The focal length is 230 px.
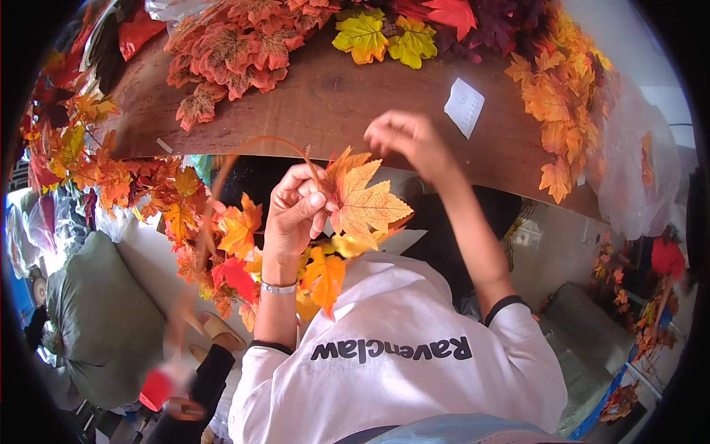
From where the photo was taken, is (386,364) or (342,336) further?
(342,336)

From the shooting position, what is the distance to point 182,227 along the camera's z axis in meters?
0.435

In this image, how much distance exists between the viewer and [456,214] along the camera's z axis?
12.09 inches

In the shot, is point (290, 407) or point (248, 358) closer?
point (290, 407)

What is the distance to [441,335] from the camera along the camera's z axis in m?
0.231

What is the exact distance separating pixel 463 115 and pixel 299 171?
29.6 cm

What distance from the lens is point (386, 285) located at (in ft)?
1.252

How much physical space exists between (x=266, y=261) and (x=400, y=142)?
22.6cm

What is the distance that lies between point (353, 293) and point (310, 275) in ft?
0.444

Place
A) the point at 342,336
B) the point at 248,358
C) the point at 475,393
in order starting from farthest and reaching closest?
the point at 248,358, the point at 342,336, the point at 475,393

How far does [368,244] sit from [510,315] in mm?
223

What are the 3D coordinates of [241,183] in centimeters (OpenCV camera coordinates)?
(-17.7, -6.1, 31.6)

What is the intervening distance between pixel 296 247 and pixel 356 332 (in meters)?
0.126

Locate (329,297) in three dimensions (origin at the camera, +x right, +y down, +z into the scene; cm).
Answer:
(-3.5, 9.5, 28.1)

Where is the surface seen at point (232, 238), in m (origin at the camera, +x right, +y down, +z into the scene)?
(-0.176, 0.021, 0.289)

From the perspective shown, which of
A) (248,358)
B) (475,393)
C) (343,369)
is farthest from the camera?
(248,358)

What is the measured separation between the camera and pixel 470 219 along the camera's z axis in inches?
11.43

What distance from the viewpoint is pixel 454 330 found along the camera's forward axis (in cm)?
23.2

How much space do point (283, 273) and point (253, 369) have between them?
5.93 inches

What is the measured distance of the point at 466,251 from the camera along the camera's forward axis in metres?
0.334

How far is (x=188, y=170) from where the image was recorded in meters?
0.455

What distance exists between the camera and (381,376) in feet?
0.636
